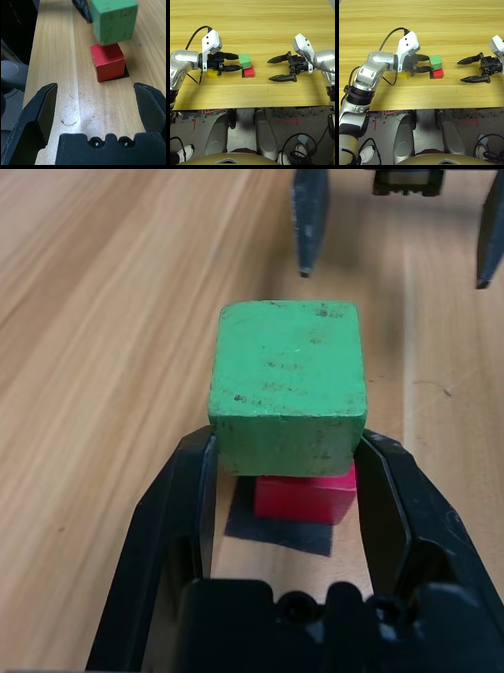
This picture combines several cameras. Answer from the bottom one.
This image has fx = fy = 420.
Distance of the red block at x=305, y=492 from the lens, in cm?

16.6 cm.

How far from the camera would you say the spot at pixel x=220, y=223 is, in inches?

That's 13.1 in.

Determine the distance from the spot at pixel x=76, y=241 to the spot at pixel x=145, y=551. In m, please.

They're about 0.311 m apart.

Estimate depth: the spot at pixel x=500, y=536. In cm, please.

18.9 cm or so.

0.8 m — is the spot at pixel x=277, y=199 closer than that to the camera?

yes

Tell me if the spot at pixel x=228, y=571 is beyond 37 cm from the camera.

no

